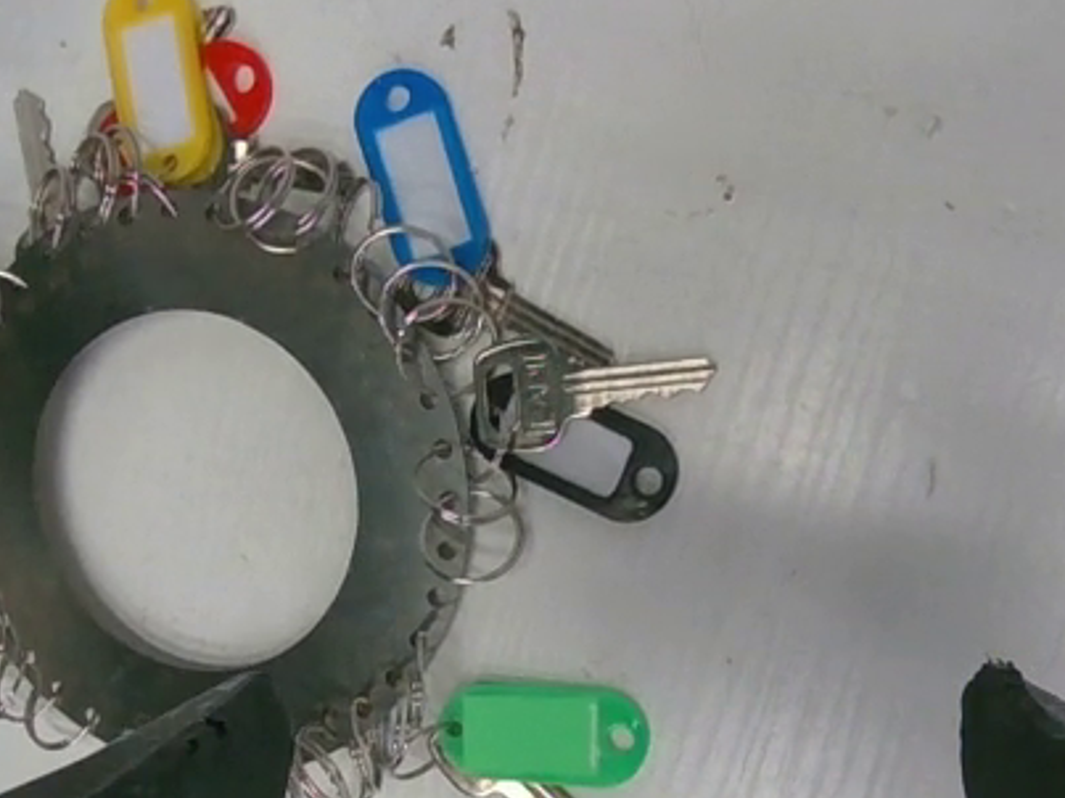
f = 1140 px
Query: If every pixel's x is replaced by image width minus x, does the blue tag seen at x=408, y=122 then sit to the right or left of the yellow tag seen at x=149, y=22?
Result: Left
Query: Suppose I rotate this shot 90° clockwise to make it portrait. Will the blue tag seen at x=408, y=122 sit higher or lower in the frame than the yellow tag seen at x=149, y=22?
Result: Lower
